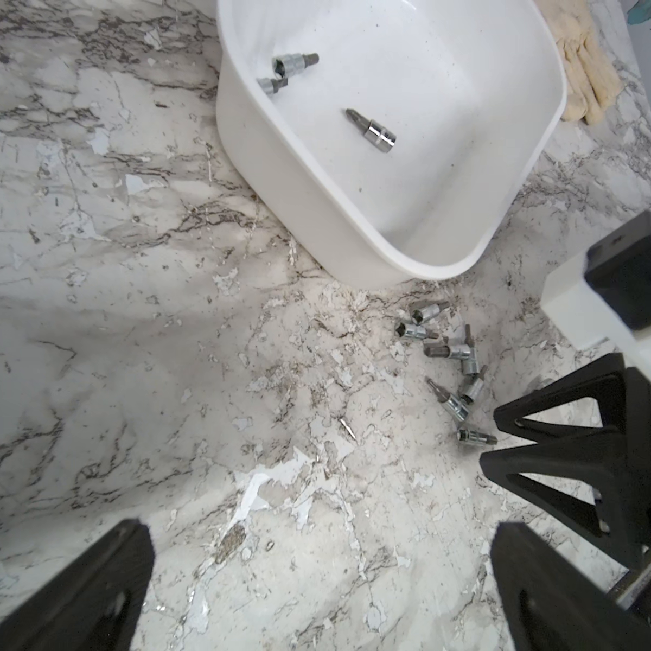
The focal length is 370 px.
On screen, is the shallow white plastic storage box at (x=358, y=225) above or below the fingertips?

above

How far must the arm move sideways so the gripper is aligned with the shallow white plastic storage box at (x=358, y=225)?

right by 17 mm

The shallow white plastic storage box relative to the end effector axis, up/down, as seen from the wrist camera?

up by 56 mm

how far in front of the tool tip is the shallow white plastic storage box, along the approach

94 mm

